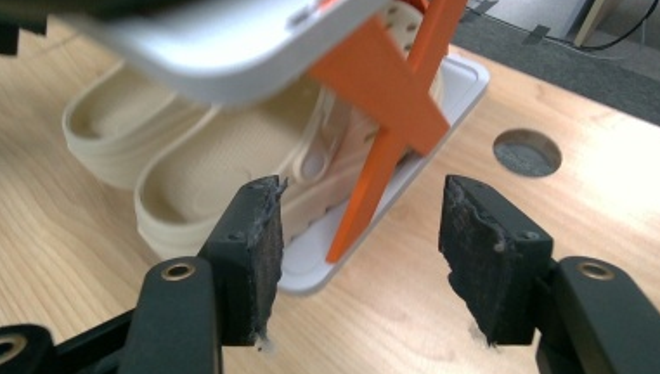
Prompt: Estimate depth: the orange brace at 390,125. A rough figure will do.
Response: 19 centimeters

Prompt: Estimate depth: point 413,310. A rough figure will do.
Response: 23 centimeters

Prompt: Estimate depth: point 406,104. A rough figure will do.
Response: 20 centimeters

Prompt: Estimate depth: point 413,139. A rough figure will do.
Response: 23 centimeters

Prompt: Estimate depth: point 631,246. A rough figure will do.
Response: 24 centimeters

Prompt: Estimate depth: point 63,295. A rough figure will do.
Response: 25 centimeters

